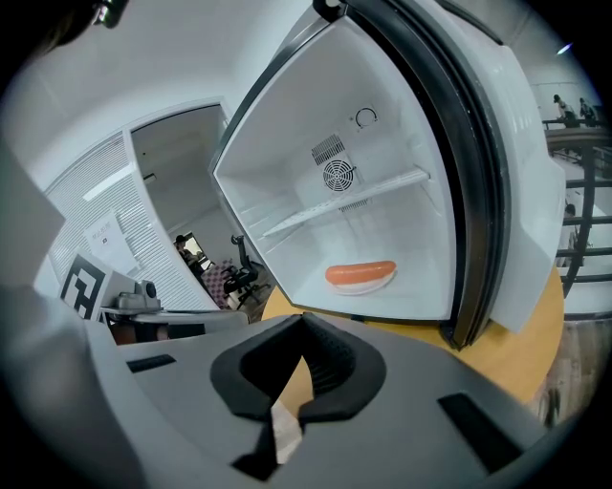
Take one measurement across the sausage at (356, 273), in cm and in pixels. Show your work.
Actual size ~ 16.5 cm
Edges: (325, 276), (394, 270)
Apparent size = sqrt((394 - 325)**2 + (276 - 270)**2) = 69 px
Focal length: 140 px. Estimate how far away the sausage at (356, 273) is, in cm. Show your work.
Distance = focal length * actual size / apparent size = 140 * 16.5 / 69 = 33.5 cm
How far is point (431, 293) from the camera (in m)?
0.197
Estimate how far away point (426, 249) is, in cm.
30.1
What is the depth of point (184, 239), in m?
2.822
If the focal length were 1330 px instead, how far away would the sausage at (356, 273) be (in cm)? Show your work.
Distance = focal length * actual size / apparent size = 1330 * 16.5 / 69 = 318.0 cm
